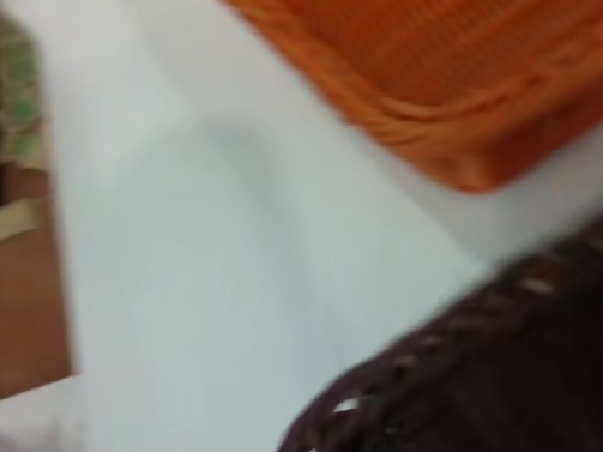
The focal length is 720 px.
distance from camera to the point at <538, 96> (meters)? ~0.229 m
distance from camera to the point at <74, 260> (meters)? ~0.366 m
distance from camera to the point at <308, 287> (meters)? ~0.319 m
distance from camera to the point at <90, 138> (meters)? ~0.395 m
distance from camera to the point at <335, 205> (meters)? ~0.333 m
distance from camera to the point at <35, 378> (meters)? ~1.528 m
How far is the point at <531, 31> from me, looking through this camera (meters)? ~0.330 m
